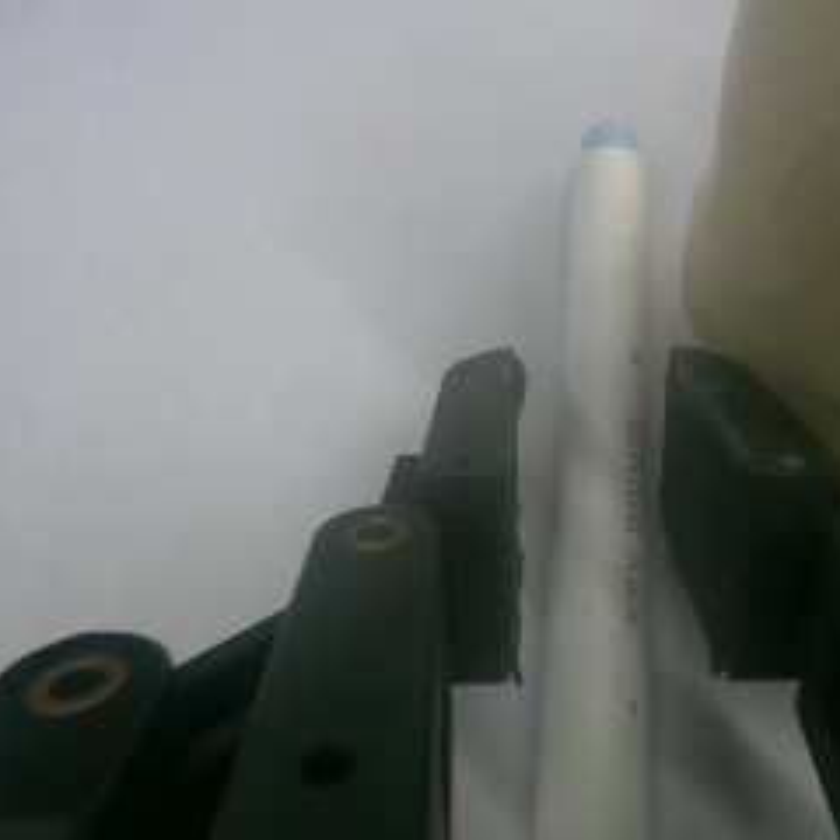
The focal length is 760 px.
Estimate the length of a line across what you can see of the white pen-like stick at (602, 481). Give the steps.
Actual size ≈ 1.0 cm
Edges: (558, 481), (642, 481)
Size in the image = 642 - 558 = 84 px
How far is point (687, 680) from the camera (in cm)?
9.8
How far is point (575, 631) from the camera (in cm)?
8.3
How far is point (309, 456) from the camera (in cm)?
11.1
